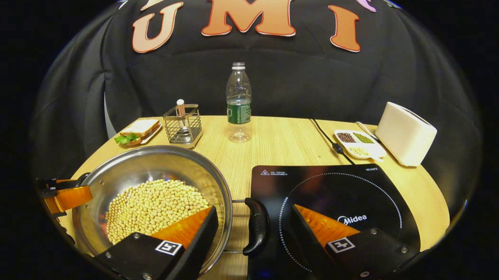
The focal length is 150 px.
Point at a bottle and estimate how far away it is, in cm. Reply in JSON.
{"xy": [239, 83], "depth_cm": 32.9}
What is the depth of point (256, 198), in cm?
20.2
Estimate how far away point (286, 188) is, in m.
0.221
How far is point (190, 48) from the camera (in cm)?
44.3
